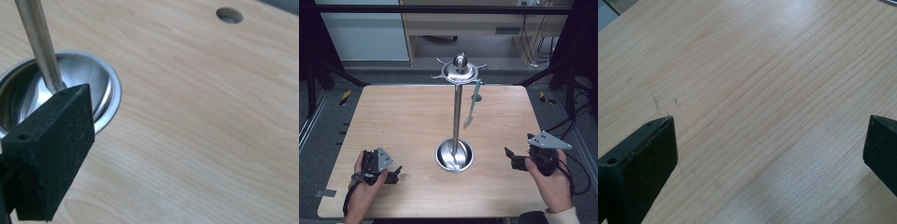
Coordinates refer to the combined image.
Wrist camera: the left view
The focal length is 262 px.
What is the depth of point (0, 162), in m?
0.06
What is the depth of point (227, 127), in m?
0.31
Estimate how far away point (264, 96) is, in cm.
34.6
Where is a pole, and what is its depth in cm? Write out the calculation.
Position in the image: (26, 2)
Endpoints: (21, 15), (42, 8)
Size in pixels = √((42 − 21)² + (15 − 8)²) = 22 px
Actual size ≈ 1.8 cm
Depth = focal length × actual size / size in pixels = 262 × 1.8 / 22 = 21.4 cm
